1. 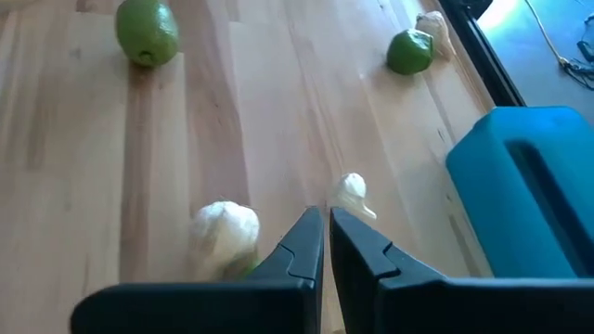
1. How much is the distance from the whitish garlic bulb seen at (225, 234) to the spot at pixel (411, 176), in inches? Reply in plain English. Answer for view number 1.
Straight line: 7.3 inches.
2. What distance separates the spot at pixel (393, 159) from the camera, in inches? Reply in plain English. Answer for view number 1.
11.4 inches from the camera.
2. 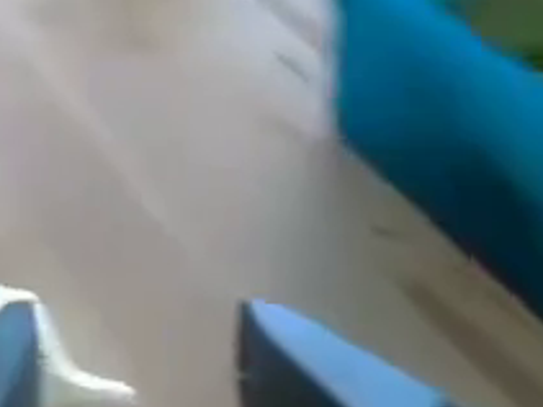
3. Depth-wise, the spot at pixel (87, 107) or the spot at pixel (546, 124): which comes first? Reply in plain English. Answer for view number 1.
The spot at pixel (87, 107) is closer.
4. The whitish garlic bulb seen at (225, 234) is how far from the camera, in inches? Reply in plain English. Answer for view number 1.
Around 6.9 inches.
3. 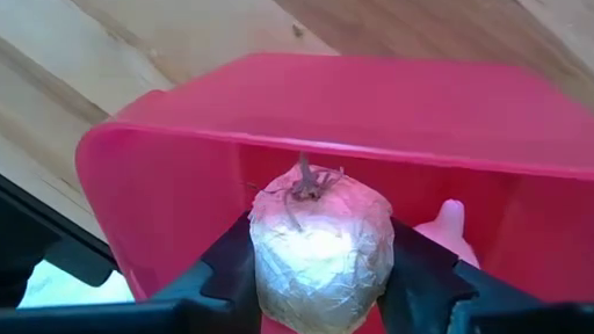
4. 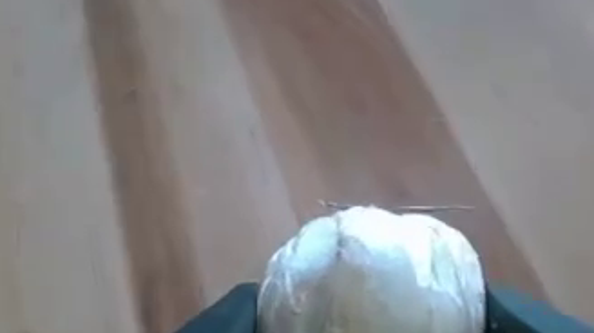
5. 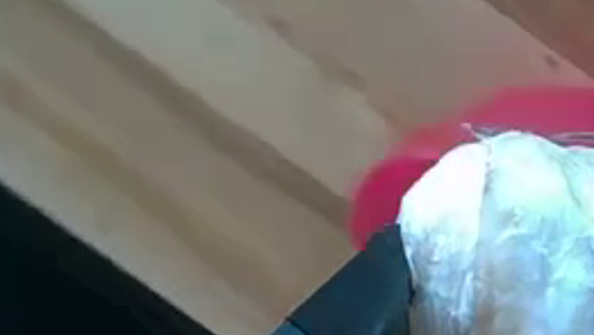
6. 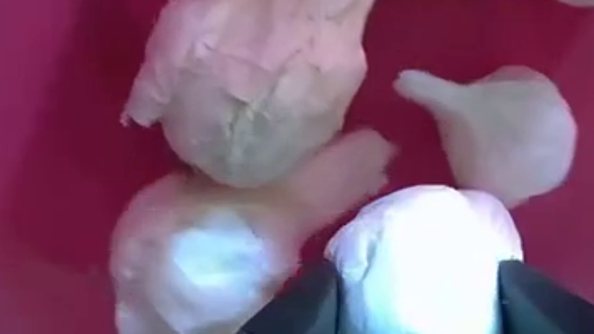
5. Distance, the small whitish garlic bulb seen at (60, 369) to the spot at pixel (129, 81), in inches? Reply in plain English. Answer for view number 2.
Approximately 4.9 inches.
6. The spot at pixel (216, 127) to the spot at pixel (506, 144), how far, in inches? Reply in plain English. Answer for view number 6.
Close to 1.9 inches.
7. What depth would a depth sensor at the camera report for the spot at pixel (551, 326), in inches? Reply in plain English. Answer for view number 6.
The camera is 2.8 inches from the spot at pixel (551, 326).
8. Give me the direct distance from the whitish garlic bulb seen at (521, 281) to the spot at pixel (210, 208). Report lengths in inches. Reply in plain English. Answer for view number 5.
Close to 8.4 inches.
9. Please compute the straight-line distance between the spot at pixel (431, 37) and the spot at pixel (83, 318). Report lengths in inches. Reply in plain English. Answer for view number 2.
Around 4.4 inches.
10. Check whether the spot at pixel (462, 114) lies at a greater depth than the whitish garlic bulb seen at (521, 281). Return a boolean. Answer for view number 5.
True
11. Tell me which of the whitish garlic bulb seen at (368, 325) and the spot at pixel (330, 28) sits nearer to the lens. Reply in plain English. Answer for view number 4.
The whitish garlic bulb seen at (368, 325) is nearer the lens.
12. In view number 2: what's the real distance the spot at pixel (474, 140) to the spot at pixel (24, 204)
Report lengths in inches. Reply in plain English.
Looks like 4.9 inches.
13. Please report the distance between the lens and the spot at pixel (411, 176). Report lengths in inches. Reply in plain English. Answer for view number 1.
Close to 11.2 inches.
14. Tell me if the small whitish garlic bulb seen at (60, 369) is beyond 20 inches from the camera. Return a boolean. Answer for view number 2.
False
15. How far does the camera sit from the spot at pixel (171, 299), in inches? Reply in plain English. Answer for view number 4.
Somewhere near 5.5 inches.
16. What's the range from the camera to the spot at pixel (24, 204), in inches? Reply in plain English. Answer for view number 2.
The camera is 9.5 inches from the spot at pixel (24, 204).
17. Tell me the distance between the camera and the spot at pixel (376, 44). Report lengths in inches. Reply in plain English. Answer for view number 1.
Roughly 14.1 inches from the viewpoint.
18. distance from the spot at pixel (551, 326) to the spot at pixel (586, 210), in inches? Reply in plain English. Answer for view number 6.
Around 1.4 inches.
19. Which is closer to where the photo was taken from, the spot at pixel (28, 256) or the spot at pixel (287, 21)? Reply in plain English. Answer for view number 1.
The spot at pixel (28, 256) is closer.
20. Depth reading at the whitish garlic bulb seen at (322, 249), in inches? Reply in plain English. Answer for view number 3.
It's about 3.2 inches away.
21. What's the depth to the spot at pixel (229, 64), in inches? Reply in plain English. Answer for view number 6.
The spot at pixel (229, 64) sits about 3.3 inches away.
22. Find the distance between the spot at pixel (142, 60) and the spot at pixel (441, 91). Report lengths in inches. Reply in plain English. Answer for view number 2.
Looks like 4.4 inches.
